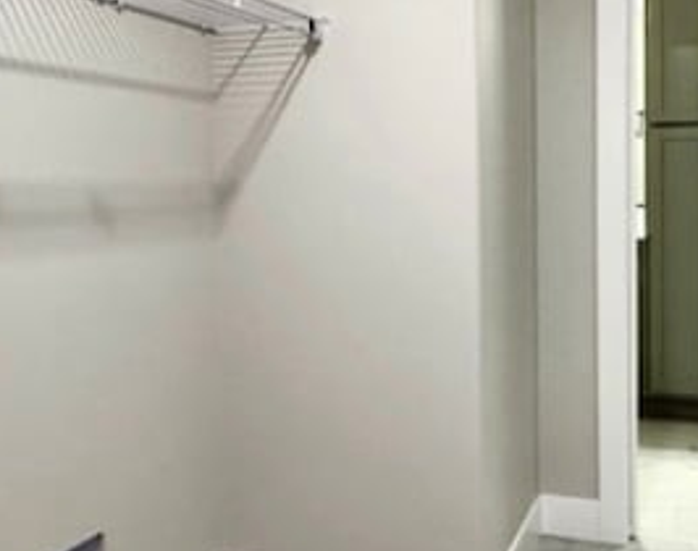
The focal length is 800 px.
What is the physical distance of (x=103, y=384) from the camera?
183cm

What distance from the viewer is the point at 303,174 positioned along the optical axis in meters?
2.06

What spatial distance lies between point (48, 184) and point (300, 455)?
3.00 ft

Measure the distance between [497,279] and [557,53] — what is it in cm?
85

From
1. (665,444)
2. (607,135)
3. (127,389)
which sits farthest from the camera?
(665,444)

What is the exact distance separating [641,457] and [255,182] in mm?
2169

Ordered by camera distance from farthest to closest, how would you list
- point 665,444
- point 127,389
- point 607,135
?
point 665,444, point 607,135, point 127,389

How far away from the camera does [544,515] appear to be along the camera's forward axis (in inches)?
102

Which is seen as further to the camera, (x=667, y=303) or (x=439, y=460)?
(x=667, y=303)

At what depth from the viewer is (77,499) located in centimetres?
176

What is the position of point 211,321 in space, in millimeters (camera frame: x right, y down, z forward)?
(-345, 123, 2187)

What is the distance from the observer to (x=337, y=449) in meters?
2.09

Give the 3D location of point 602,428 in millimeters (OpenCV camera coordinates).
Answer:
(825, 499, 2482)

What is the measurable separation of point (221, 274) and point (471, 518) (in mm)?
905

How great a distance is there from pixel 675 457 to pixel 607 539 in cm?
97

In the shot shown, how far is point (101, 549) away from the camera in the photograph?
1850 mm

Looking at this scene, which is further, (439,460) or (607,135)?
(607,135)

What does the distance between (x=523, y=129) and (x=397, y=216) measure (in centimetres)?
65

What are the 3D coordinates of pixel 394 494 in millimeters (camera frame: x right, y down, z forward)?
(127, 555, 2020)

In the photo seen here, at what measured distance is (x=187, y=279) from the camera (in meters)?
2.10

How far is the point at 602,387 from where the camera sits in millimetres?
2464

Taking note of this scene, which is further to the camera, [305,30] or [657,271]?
[657,271]

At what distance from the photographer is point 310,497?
2132 mm
